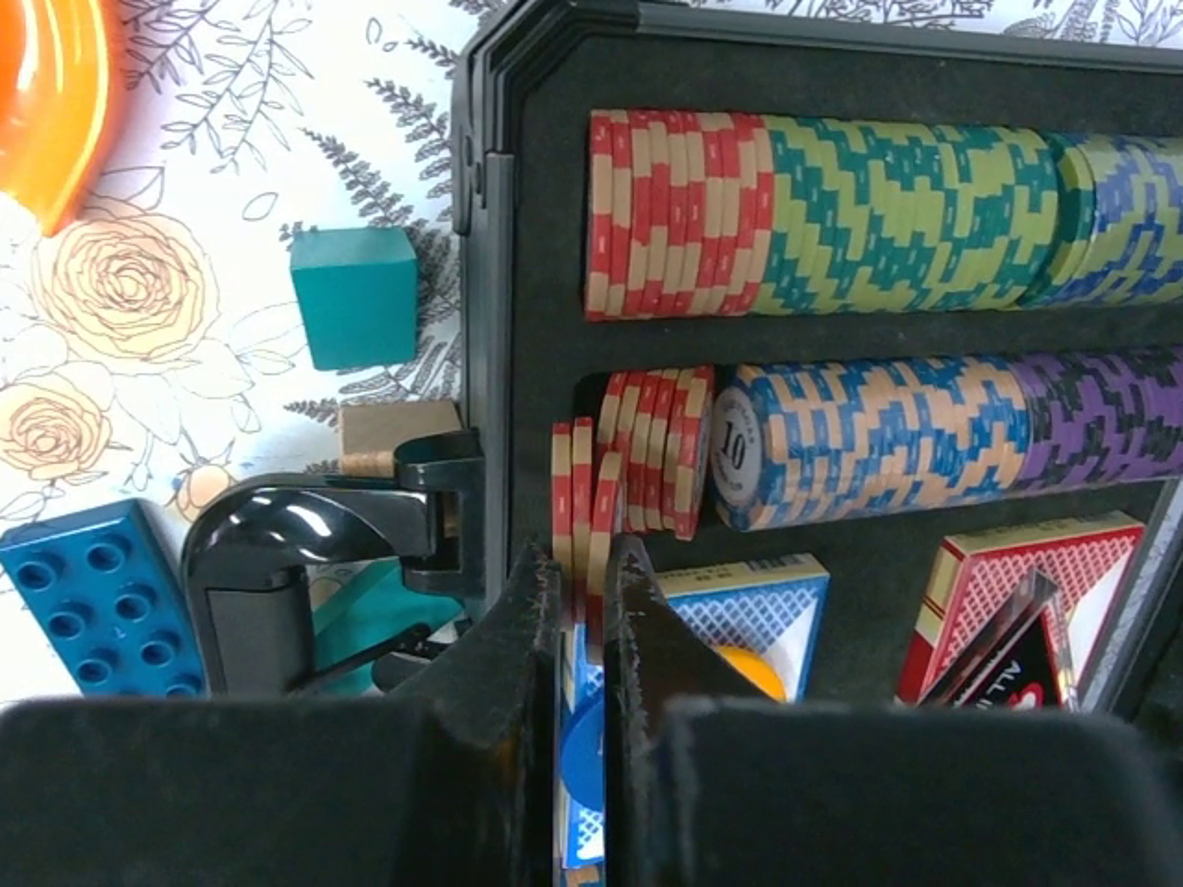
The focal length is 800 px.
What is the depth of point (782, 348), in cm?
17.6
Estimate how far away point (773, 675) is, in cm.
19.8
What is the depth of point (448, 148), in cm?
18.7
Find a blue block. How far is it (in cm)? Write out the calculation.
Pixel: (353, 263)
Edge pixels: (299, 300), (417, 296)
Span in the image = √((417 - 299)² + (300 - 296)²) = 118 px
Actual span ≈ 2.5 cm
Distance from the camera = focal length · actual span / span in the image = 800 · 2.5 / 118 = 16.9 cm
